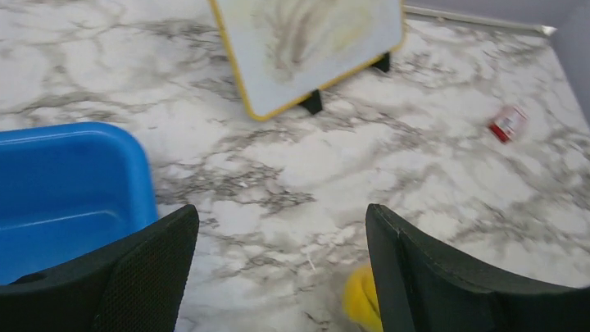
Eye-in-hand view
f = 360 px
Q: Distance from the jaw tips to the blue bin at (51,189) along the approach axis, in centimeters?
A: The blue bin at (51,189): 10.9 cm.
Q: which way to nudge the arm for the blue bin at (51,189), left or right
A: The answer is left.
